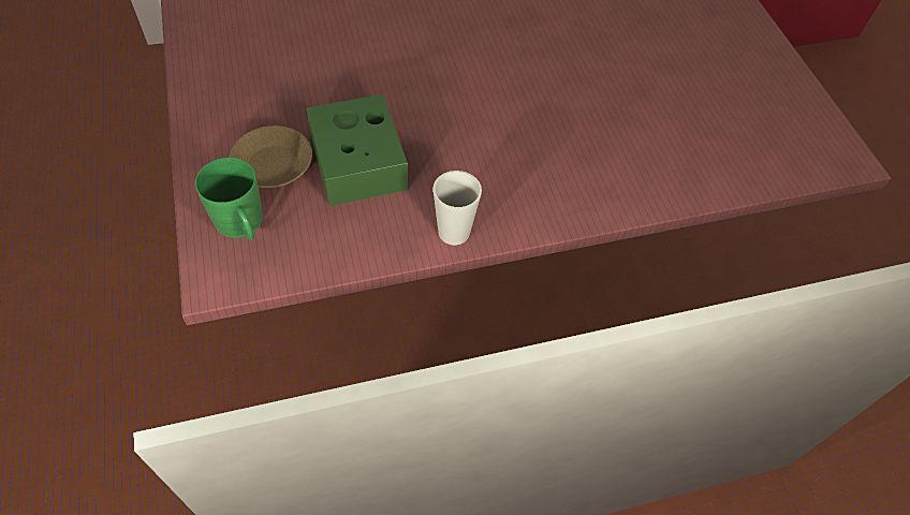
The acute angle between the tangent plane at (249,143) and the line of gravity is 41°.
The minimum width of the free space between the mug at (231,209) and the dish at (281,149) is 0.3 inches.
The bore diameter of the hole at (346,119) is 1.7 inches.
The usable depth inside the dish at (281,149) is 1.0 inches.
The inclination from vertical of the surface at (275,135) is 41°.
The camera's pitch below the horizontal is 56°.
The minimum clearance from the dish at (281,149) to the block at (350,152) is 0.2 inches.
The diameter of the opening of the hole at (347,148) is 0.9 inches.
